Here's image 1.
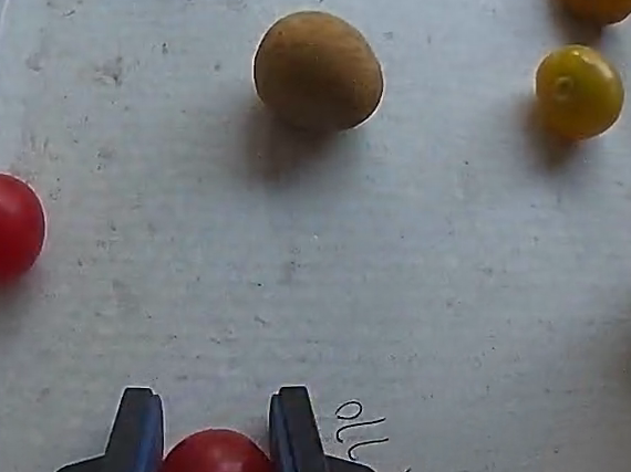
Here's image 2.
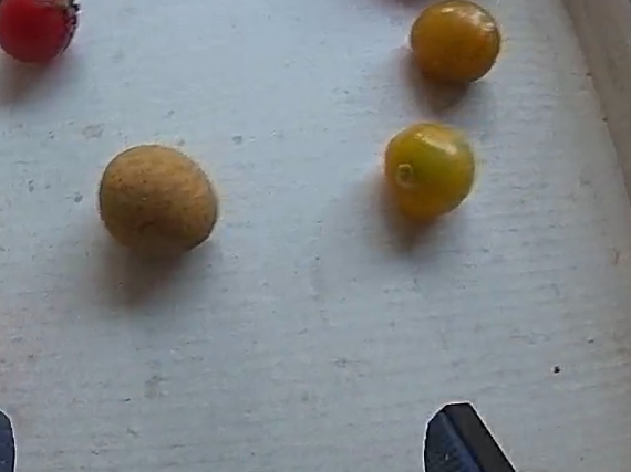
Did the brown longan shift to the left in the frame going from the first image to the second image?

Yes

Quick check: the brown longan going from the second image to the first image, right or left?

Right

